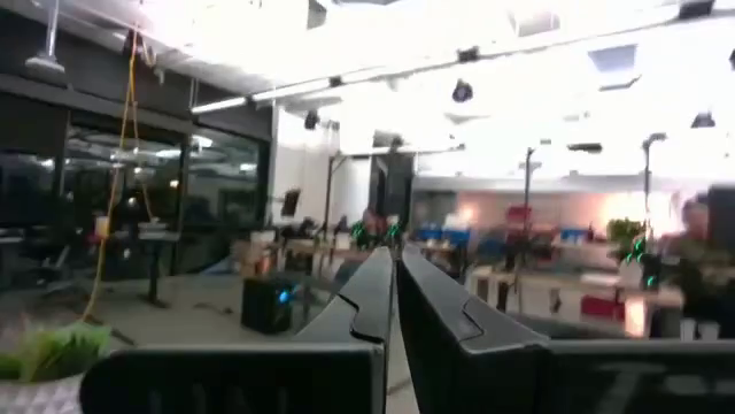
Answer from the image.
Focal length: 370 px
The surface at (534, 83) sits 3.73 metres from the camera.
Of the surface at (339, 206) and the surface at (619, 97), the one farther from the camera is the surface at (339, 206).
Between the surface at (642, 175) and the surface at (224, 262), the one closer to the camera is the surface at (642, 175).
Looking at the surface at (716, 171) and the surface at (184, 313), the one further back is the surface at (184, 313).
